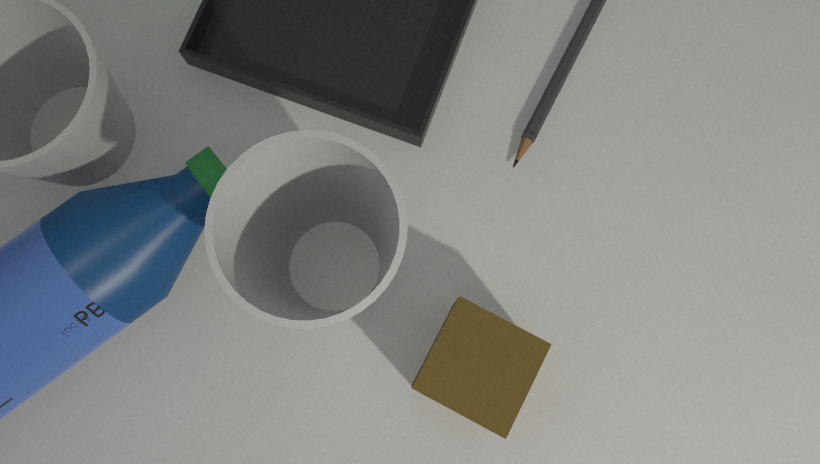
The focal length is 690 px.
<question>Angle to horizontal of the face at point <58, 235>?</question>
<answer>17°</answer>
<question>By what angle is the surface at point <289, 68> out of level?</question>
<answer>0°</answer>
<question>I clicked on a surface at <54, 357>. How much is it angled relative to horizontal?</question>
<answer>65°</answer>
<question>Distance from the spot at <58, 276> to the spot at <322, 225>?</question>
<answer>0.12 meters</answer>
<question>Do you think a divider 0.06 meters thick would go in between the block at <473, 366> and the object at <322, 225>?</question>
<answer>no</answer>
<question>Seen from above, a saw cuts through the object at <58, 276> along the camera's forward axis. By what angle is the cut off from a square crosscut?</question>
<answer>38°</answer>
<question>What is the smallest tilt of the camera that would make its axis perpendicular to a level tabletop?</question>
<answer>11°</answer>
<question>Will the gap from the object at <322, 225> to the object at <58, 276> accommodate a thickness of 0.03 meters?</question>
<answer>no</answer>
